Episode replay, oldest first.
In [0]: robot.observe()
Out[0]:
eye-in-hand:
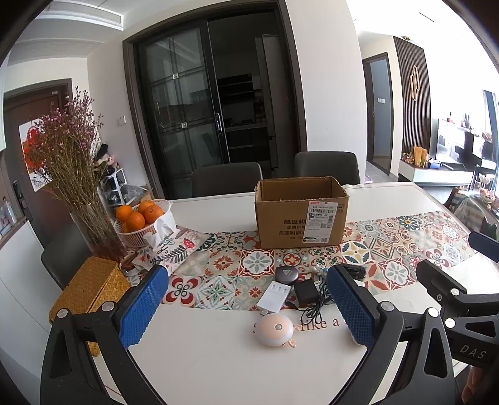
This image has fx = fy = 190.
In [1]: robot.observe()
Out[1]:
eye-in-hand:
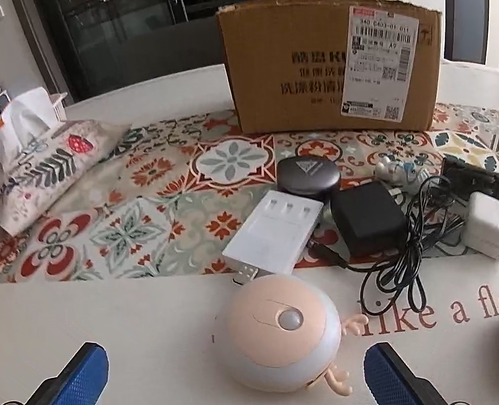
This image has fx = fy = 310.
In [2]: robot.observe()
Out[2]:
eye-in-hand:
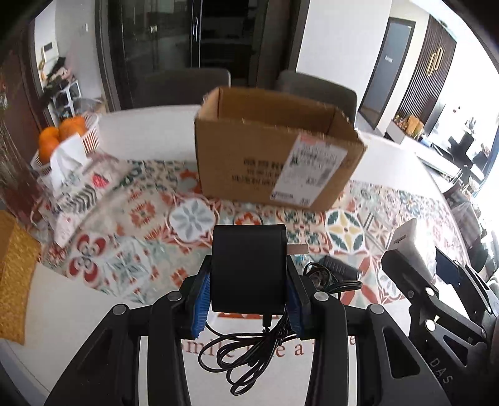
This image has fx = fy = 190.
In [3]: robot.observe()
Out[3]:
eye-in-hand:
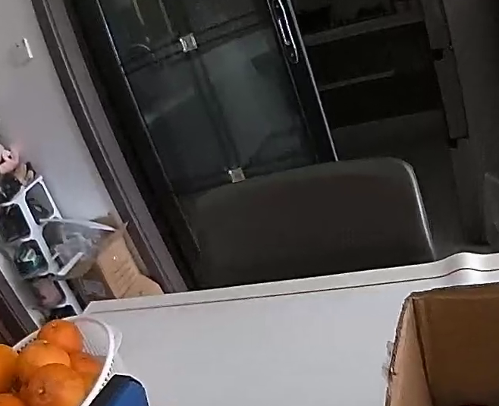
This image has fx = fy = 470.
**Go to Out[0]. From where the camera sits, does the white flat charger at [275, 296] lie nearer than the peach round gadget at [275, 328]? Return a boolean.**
false

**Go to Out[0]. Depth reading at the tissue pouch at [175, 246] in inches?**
Roughly 20.2 in.

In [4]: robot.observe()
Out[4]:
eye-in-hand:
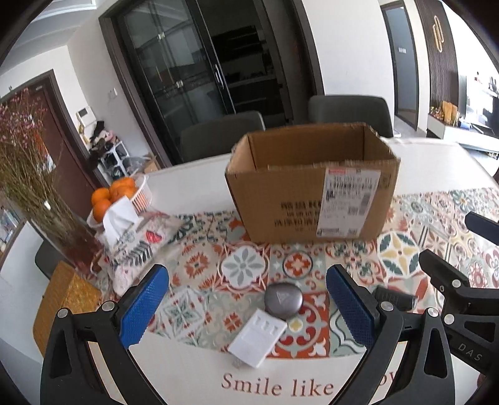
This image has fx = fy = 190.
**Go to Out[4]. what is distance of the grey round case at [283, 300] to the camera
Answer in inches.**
9.2 in.

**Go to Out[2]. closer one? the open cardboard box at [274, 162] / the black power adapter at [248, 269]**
The closer one is the black power adapter.

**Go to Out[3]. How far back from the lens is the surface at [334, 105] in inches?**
130.1 in.

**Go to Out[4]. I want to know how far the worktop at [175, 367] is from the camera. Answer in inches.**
Its depth is about 8.2 in.

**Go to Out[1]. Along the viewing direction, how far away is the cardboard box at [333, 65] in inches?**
Close to 11.8 in.

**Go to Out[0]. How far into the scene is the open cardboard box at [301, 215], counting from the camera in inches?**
It's 18.3 in away.

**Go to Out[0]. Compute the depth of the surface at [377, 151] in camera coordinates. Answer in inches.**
It's 127.3 in away.

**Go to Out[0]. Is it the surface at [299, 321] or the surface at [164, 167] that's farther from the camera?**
My answer is the surface at [164, 167].

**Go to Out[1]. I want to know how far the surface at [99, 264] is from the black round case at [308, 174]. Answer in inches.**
I'd say 7.7 in.

